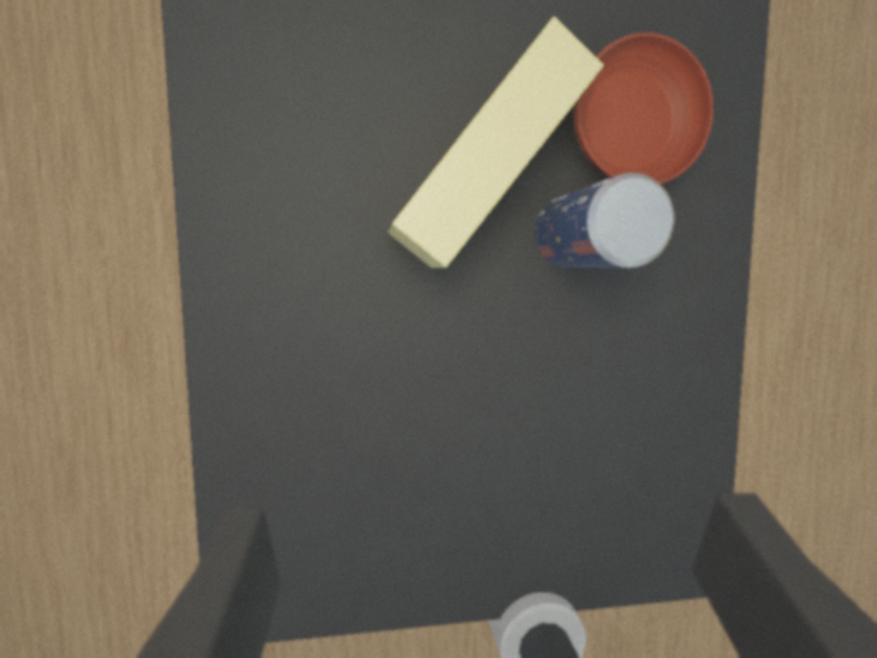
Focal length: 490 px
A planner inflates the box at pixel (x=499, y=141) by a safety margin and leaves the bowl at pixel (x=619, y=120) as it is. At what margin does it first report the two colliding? 5 millimeters
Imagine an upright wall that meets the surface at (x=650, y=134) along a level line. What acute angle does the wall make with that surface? 90 degrees
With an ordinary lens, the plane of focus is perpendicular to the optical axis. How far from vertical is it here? 79 degrees
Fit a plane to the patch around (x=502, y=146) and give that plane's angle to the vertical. 90 degrees
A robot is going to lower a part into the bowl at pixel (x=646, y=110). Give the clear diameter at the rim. 123 millimeters
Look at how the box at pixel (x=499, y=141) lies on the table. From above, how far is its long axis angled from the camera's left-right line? 52 degrees
